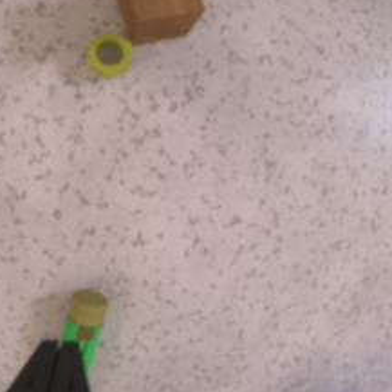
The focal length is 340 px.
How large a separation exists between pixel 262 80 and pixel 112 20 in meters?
0.08

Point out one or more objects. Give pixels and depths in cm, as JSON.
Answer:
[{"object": "nut", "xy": [109, 42], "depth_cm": 14.3}]

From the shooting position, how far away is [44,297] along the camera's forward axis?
15.6 cm

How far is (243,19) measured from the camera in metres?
0.17

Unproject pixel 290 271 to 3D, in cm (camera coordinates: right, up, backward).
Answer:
(5.6, -4.2, -19.1)

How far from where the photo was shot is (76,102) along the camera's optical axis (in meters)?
0.15

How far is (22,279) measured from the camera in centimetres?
15.2

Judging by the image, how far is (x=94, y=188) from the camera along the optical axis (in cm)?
15.6

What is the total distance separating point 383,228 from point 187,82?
0.16 meters

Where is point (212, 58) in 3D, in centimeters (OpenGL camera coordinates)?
(1.1, 6.9, -16.3)

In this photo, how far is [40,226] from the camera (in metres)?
0.15

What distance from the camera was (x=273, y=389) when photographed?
0.20 m

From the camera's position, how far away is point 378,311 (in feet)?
0.71
